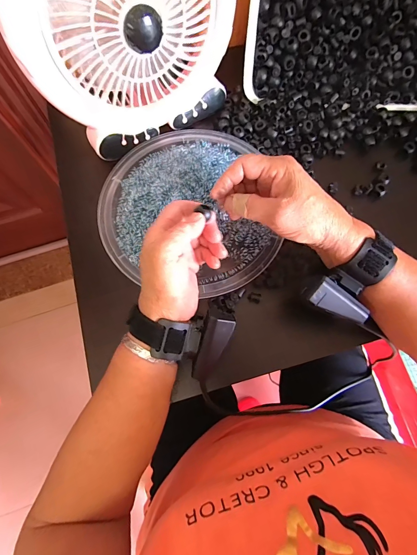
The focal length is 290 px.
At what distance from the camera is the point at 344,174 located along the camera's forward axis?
1.352ft

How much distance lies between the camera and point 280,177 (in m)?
0.264

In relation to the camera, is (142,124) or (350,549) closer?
(350,549)

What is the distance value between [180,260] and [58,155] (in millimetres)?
293

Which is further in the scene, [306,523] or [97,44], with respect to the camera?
[97,44]

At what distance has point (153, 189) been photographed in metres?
0.352

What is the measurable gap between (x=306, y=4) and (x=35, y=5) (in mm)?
322

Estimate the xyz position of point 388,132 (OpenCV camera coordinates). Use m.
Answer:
(0.257, -0.206, 0.416)

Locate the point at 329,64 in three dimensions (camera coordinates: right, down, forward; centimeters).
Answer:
(15.9, -28.0, 38.3)

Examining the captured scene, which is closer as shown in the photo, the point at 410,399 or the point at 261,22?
the point at 261,22

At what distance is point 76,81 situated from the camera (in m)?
0.314

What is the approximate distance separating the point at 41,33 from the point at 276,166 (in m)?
0.250

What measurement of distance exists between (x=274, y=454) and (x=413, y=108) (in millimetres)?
485

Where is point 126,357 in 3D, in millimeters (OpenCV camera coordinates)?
(-73, 71, 260)

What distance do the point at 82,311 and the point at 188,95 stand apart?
313mm

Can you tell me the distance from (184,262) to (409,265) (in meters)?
0.217

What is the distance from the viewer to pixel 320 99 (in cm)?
40.7

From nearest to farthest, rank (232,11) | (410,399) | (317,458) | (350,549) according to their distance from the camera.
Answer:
(350,549)
(317,458)
(232,11)
(410,399)

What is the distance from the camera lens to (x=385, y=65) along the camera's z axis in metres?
0.395

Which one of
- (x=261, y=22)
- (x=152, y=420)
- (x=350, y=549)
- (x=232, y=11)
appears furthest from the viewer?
(x=261, y=22)

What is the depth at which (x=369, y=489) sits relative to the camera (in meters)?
0.211

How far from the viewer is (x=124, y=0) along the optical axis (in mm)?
274

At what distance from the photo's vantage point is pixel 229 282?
353mm
